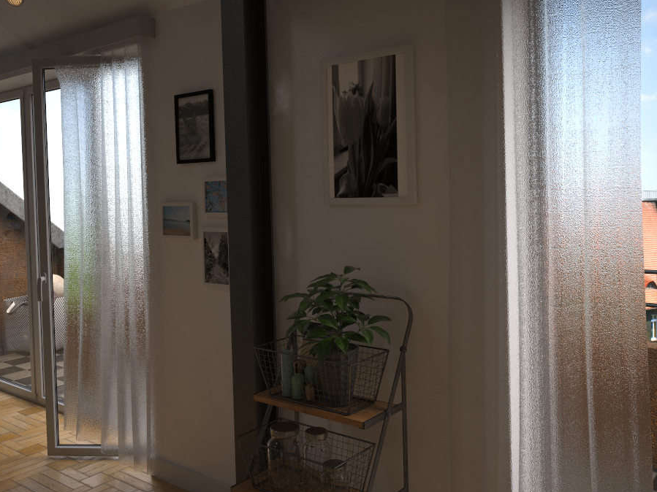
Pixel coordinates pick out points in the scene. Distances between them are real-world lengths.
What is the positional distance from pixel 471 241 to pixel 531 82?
55 centimetres

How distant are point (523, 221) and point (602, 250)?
0.81 feet

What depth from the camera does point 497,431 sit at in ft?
7.08

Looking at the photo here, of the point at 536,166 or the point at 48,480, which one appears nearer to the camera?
the point at 536,166

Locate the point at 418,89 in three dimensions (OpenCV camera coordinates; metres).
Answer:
(0.32, -0.56, 2.30)

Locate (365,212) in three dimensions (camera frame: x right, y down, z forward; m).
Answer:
(0.14, -0.13, 2.49)

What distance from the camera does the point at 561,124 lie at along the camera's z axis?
1945 mm

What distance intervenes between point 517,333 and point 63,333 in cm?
256

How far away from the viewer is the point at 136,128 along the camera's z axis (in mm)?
3283

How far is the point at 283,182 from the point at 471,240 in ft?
2.92

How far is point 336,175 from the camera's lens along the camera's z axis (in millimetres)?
2532

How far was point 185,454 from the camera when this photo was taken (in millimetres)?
3287

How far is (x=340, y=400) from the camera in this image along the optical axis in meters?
2.26

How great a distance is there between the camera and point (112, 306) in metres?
3.48

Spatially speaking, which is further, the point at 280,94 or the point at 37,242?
the point at 37,242

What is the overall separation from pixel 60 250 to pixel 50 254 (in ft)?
0.19

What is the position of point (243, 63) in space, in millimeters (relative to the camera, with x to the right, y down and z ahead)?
(-344, -739, 2579)

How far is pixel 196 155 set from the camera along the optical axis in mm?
3037

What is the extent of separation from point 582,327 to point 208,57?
1.97 metres

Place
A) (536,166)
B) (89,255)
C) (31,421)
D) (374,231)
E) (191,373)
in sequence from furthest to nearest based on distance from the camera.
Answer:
(31,421) → (89,255) → (191,373) → (374,231) → (536,166)

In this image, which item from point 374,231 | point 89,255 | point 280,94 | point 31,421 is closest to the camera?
point 374,231

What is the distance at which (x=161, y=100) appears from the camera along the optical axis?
318cm

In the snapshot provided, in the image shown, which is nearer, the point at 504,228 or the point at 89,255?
the point at 504,228
